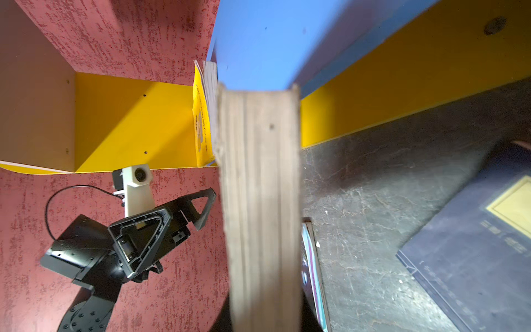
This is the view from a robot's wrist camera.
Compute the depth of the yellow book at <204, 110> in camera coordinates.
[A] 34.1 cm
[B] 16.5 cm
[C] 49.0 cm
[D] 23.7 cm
A
